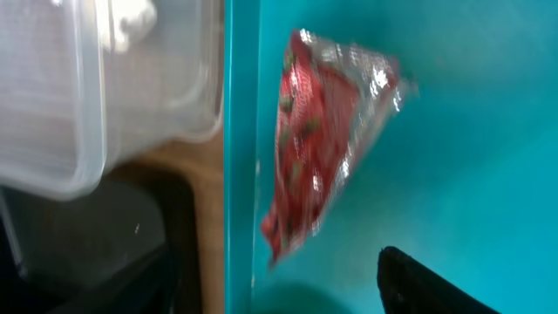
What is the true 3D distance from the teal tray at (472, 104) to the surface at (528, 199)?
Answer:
5.8 centimeters
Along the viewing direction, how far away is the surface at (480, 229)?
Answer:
15.6 centimeters
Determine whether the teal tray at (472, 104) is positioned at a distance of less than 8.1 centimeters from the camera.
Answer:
Nope
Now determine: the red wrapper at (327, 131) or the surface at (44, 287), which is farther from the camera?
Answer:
The surface at (44, 287)
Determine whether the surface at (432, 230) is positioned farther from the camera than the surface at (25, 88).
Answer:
Nope
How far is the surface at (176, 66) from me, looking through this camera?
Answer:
18.9 centimeters
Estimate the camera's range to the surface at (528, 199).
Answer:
14.5 centimeters
